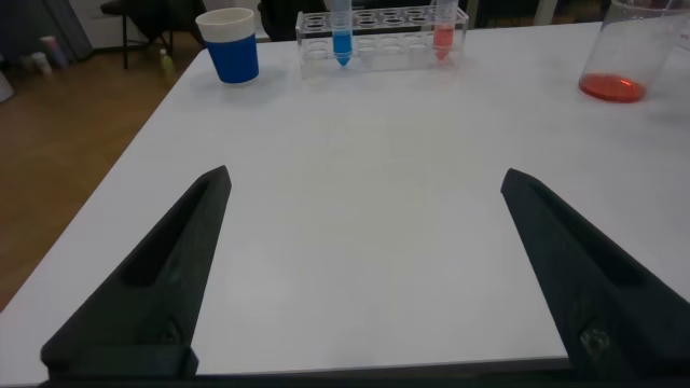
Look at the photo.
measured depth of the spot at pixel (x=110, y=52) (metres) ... 2.76
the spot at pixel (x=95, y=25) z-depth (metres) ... 2.64
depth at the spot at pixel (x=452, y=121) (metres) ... 0.41
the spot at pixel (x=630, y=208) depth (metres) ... 0.30
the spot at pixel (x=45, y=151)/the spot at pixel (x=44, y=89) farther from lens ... spot at pixel (x=44, y=89)
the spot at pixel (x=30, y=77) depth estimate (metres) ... 2.47
